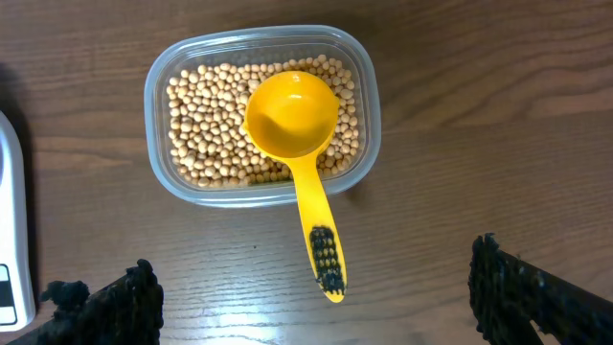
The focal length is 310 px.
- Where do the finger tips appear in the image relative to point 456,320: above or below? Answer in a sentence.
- The finger tips appear above point 456,320 in the image.
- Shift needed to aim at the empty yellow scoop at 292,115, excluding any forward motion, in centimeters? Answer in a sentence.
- The horizontal and vertical correction to target the empty yellow scoop at 292,115 is 0.9 cm to the left and 1.4 cm up.
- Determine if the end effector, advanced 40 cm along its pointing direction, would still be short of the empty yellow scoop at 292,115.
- No
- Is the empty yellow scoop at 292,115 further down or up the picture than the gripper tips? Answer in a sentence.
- The empty yellow scoop at 292,115 is further up in the picture.
